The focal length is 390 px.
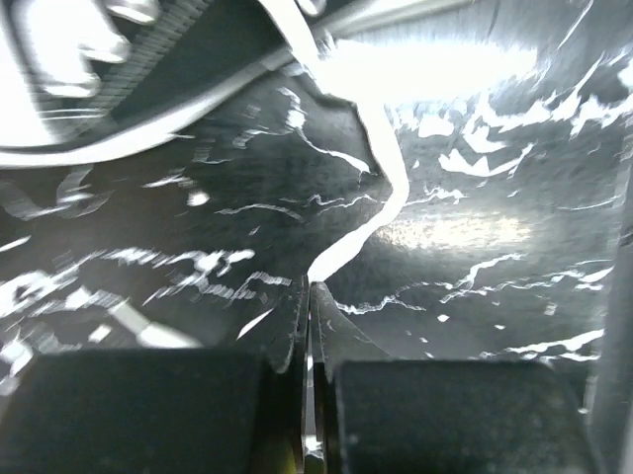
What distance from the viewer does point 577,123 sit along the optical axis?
16.8 centimetres

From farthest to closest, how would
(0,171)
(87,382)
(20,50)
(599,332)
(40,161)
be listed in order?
(599,332) → (0,171) → (40,161) → (20,50) → (87,382)

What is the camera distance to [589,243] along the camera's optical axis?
18.3cm

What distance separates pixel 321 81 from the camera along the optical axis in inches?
6.46

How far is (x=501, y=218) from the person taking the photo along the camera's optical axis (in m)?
0.180

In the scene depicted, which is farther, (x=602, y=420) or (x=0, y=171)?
(x=602, y=420)

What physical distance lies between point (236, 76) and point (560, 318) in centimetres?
19.0

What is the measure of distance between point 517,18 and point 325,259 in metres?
0.131

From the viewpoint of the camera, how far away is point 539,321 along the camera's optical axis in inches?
7.65

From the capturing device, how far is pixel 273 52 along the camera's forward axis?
0.137 m

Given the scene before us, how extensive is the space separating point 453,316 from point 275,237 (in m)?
0.097

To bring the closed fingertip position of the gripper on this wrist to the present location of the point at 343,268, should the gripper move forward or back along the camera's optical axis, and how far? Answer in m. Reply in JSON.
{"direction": "forward", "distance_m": 0.038}

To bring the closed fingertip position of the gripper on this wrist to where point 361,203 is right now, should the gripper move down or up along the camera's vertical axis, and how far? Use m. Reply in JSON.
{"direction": "up", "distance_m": 0.036}

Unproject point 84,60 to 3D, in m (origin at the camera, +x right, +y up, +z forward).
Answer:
(-0.073, 0.056, 0.119)

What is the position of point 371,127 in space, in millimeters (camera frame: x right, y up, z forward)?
(23, 50, 169)

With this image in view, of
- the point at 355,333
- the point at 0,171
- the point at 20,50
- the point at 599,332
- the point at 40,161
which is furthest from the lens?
the point at 599,332

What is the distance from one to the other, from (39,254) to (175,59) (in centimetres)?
12.5

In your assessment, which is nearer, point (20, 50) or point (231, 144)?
point (20, 50)

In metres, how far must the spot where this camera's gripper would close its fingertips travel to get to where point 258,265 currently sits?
0.047

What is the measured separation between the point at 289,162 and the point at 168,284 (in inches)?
3.34

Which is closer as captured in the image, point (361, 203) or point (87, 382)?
point (87, 382)

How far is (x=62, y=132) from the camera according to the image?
135 mm

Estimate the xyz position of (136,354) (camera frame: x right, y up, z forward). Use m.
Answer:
(-0.017, -0.010, 0.035)

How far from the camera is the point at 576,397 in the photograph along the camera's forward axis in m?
0.207

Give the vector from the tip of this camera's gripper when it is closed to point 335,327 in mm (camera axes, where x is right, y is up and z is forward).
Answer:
(6, -2, -53)

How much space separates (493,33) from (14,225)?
233 mm

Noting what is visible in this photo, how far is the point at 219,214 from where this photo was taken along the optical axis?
0.180m
